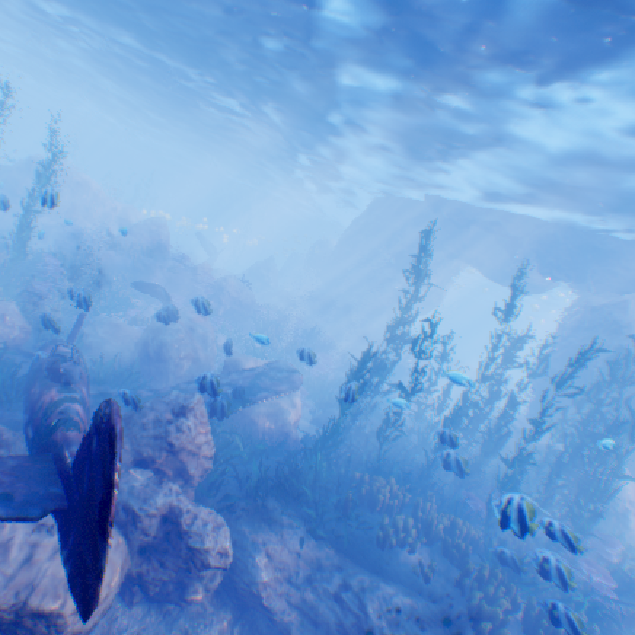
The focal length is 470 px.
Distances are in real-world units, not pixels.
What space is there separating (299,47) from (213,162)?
4301cm

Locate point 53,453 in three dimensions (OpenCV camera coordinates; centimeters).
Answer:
(-361, 185, 605)

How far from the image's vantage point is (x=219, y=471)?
11.1 meters

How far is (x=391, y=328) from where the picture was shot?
1577cm

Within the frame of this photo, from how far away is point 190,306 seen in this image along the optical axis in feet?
64.3

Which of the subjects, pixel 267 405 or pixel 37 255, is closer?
pixel 267 405

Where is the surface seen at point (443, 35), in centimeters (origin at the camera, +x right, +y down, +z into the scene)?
(332, -762, 1268)

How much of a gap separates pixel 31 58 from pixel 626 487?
50.5m

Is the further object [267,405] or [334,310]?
[334,310]

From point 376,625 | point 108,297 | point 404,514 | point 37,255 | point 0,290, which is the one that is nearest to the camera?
point 376,625

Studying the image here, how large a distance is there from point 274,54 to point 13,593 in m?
18.6

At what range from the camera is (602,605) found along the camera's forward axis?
12.2 metres

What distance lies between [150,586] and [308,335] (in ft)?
64.2

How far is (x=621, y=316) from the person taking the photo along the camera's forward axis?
21046 millimetres

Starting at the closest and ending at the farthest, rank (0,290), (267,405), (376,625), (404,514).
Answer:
1. (376,625)
2. (404,514)
3. (267,405)
4. (0,290)

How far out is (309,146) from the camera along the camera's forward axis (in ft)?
98.2

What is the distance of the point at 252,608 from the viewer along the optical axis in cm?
979

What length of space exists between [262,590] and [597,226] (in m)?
22.4

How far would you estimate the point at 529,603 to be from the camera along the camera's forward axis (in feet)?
34.0

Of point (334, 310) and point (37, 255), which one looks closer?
point (37, 255)

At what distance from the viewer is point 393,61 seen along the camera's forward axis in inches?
592

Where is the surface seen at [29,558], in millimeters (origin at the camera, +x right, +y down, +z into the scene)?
(-3717, 3096, 5757)

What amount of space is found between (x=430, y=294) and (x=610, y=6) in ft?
90.6
